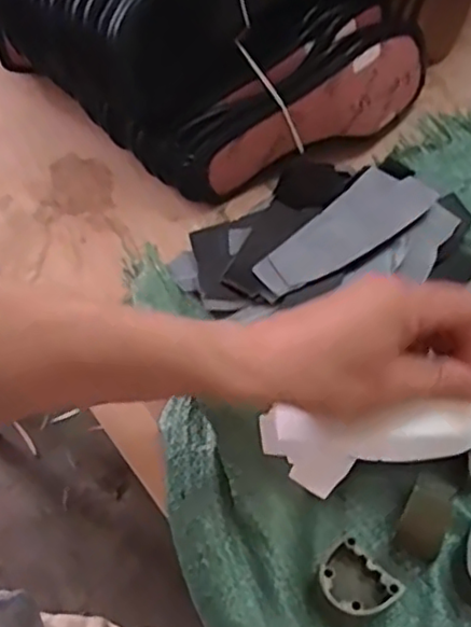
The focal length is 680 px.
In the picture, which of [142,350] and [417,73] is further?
[417,73]

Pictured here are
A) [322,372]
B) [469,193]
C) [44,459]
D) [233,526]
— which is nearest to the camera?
[322,372]

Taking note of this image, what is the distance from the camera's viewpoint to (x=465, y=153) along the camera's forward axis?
0.566m

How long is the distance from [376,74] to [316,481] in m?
0.323

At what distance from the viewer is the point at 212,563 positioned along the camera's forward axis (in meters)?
0.379

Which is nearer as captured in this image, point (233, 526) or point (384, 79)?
point (233, 526)

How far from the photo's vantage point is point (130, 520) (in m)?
1.149

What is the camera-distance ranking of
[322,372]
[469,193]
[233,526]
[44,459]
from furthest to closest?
1. [44,459]
2. [469,193]
3. [233,526]
4. [322,372]

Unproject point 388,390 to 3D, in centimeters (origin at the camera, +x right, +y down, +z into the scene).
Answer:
(8.0, 4.2, 35.7)

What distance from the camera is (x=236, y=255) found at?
494 mm

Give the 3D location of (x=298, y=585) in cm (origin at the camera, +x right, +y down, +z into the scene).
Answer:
(3.6, 15.7, 37.5)

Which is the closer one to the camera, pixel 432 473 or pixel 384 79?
pixel 432 473

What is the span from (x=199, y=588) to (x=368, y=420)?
0.139 m

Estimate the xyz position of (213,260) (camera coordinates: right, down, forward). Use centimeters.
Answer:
(-1.6, -3.7, 50.0)

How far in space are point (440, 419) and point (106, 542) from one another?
90.5cm

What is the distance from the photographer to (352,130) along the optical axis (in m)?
0.569

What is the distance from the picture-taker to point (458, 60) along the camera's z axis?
0.641 m

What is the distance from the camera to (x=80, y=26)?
499 mm

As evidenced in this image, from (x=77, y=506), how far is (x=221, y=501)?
0.839m

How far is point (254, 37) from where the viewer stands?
543 mm

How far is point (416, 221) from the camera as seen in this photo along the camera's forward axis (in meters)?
0.500

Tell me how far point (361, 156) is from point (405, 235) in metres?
0.114

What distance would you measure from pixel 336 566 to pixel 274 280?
0.196 meters
